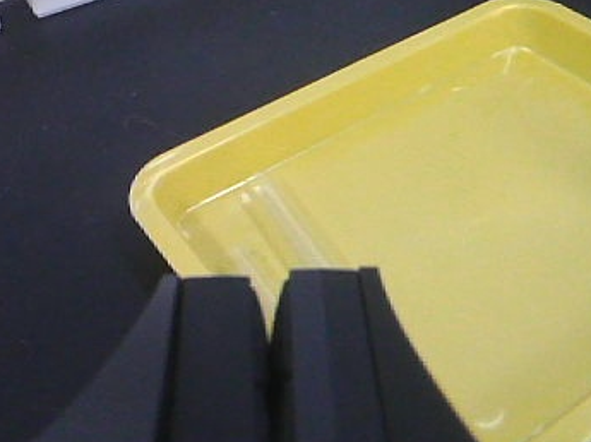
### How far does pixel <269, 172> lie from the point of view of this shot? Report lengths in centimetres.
51.6

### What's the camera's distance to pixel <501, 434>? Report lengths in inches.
15.6

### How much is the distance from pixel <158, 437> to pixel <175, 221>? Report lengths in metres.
0.405

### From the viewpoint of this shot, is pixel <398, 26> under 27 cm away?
nope

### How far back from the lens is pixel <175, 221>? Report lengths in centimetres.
48.7

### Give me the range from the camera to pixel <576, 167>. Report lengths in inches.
19.9

